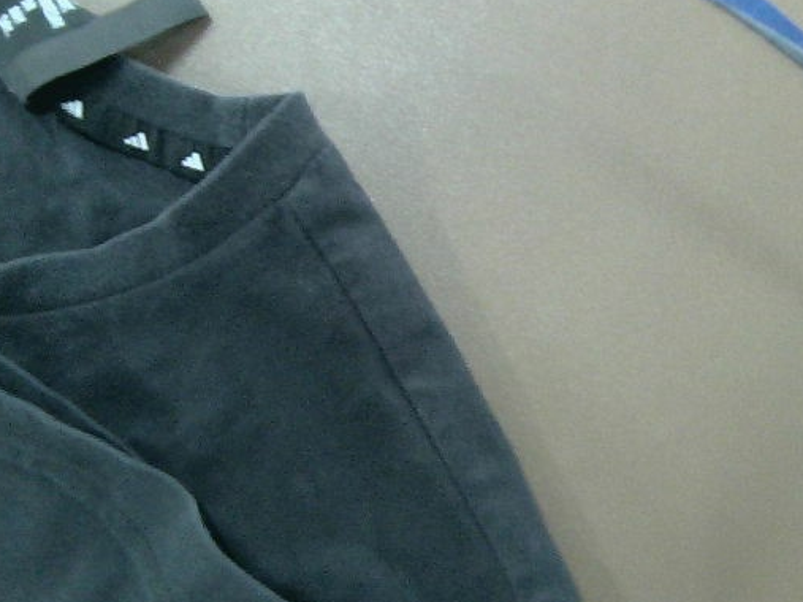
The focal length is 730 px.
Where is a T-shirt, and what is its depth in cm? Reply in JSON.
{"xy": [149, 257], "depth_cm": 18.1}
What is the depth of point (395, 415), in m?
0.17
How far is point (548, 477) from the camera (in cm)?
16.3
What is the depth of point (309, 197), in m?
0.18
